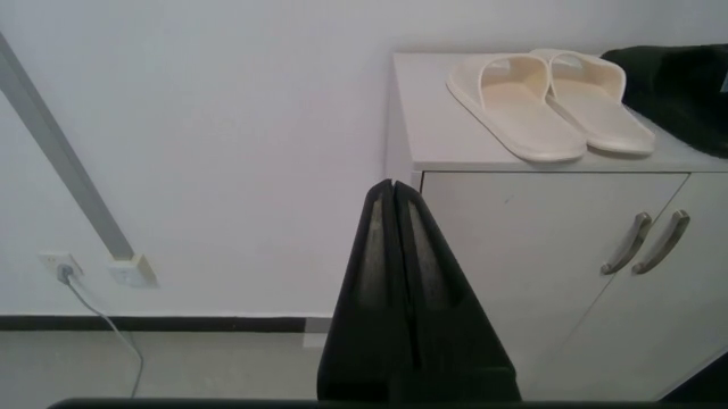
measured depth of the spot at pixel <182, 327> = 106.2 cm.
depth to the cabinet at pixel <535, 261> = 44.8 cm.
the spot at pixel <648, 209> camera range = 39.8 cm.
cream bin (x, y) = No cream bin visible.
